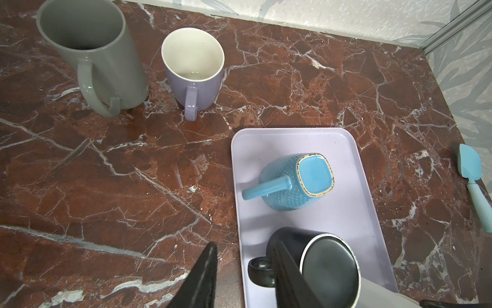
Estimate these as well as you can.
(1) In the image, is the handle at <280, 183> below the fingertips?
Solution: No.
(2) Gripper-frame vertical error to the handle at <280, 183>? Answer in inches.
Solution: In the gripper frame, the vertical correction needed to align with the handle at <280, 183> is 1.7 inches down.
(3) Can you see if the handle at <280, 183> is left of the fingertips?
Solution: No
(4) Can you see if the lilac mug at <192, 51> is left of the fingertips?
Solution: Yes
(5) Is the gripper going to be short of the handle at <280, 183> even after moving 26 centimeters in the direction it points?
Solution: No
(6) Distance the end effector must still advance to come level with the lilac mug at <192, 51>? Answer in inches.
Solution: Roughly 10.6 inches ahead of the tips.
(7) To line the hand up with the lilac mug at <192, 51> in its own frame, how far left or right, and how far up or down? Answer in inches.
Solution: The gripper should go 3.3 inches left and 3.9 inches up.
